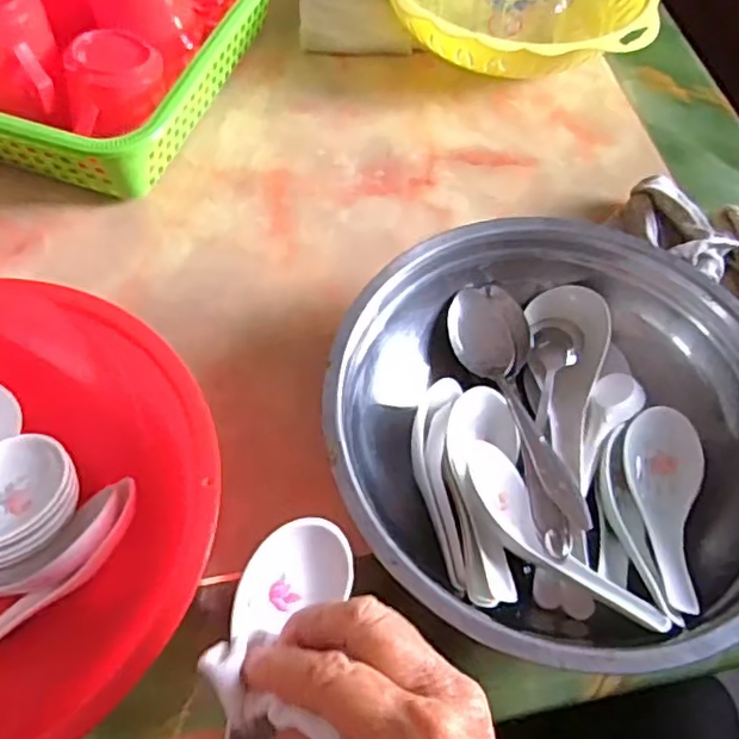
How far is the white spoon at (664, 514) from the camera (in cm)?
39.0
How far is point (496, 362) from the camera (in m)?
0.408
